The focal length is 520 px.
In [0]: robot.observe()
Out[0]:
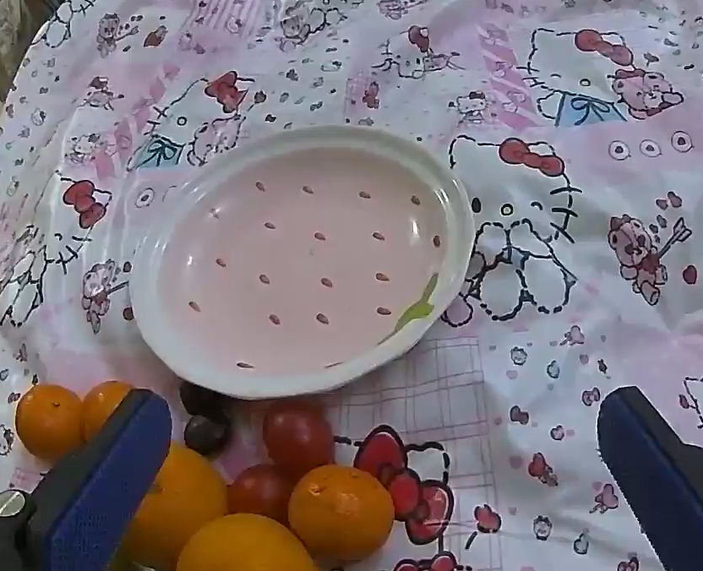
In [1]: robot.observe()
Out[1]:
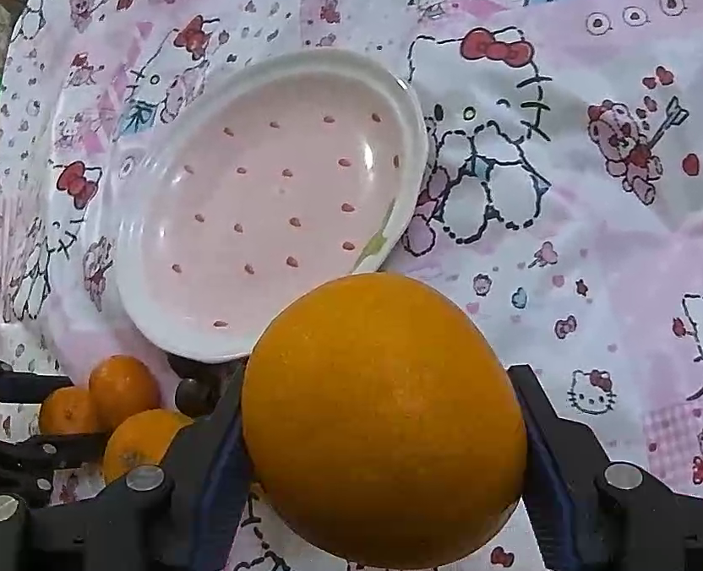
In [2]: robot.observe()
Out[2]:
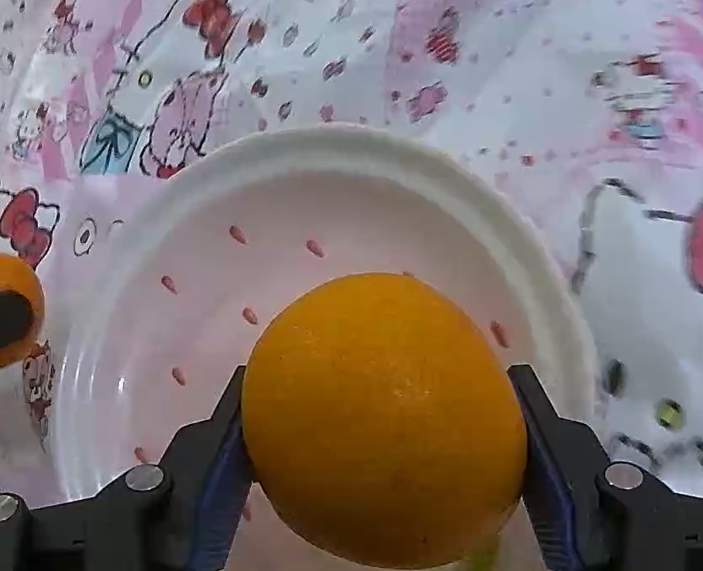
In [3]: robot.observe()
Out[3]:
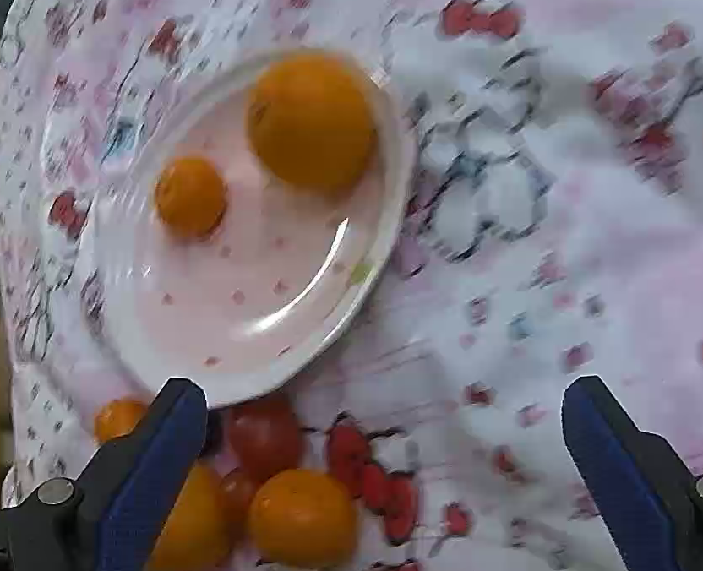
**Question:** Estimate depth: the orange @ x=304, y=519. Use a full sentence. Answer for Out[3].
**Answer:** Relative to the camera, the orange @ x=304, y=519 sits at a depth of 18.2 cm.

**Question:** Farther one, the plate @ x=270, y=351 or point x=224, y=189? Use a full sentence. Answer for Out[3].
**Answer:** Of the plate @ x=270, y=351 and point x=224, y=189, the one sitting further away is point x=224, y=189.

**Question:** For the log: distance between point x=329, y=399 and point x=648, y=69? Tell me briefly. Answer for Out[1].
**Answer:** Point x=329, y=399 and point x=648, y=69 are 22.9 cm apart.

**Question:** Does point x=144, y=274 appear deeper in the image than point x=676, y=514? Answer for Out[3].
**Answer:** Yes.

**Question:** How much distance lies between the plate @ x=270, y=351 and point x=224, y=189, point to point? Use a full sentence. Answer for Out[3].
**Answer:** The distance of the plate @ x=270, y=351 from point x=224, y=189 is about 10.1 cm.

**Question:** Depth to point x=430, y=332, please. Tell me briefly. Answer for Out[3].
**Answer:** Point x=430, y=332 has a depth from the camera of 19.5 cm.

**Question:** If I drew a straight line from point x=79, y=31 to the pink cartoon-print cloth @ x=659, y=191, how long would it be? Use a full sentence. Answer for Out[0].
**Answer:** The actual distance between point x=79, y=31 and the pink cartoon-print cloth @ x=659, y=191 is close to 57.2 cm.

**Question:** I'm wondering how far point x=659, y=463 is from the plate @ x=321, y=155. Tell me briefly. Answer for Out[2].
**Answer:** Going straight from the plate @ x=321, y=155 to point x=659, y=463 covers 15.0 cm.

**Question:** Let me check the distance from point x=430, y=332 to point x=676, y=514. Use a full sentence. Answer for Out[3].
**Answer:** The real-world distance between point x=430, y=332 and point x=676, y=514 is approximately 13.4 cm.

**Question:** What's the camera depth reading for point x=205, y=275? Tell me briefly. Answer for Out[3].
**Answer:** The distance between the lens and point x=205, y=275 is 28.7 cm.

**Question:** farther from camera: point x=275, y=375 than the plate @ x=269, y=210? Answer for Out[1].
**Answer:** No.

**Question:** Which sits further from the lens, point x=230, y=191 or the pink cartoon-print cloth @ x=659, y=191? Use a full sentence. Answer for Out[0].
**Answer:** Ranking the pink cartoon-print cloth @ x=659, y=191 and point x=230, y=191 by depth, the farther comes out as point x=230, y=191.

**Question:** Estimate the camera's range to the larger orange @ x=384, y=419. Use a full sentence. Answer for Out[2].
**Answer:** The camera sees the larger orange @ x=384, y=419 at a depth of 8.4 cm.

